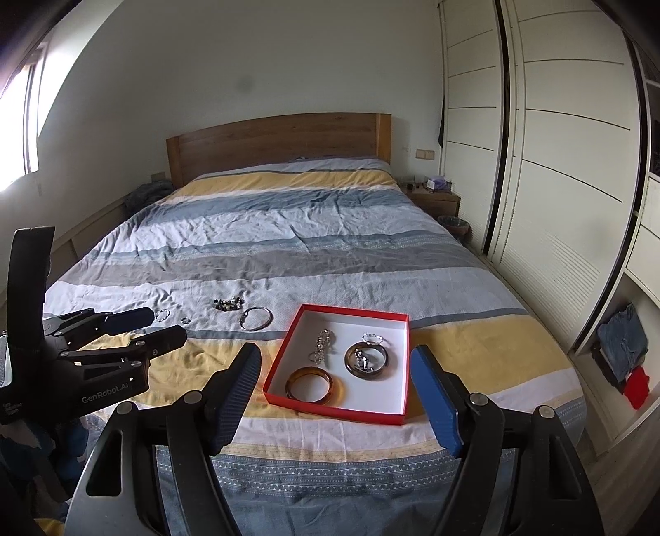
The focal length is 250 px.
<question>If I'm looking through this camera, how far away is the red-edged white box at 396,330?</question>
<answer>It's 18.6 in away.</answer>
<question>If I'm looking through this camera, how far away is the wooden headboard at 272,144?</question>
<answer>It's 67.8 in away.</answer>
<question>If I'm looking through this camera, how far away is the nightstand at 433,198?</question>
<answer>It's 68.1 in away.</answer>
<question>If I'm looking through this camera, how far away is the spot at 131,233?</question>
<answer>It's 39.4 in away.</answer>
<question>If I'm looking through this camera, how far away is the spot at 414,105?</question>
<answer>It's 65.2 in away.</answer>
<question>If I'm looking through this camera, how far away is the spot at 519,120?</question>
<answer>It's 36.1 in away.</answer>
